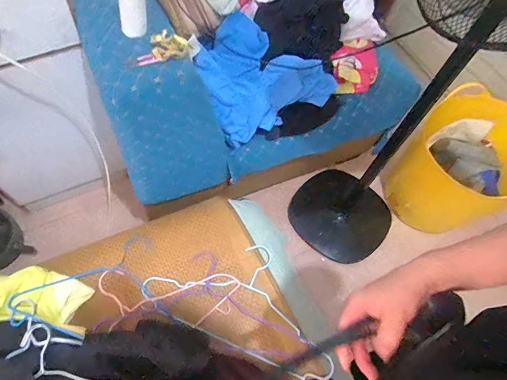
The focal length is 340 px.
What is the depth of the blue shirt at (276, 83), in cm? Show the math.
Edge pixels: (223, 132), (333, 76)
Physical size ≈ 37.7 cm
Size in the image = √((333 - 223)² + (132 - 76)²) = 123 px
Distance from the camera = focal length · physical size / size in the image = 340 · 37.7 / 123 = 104.2 cm
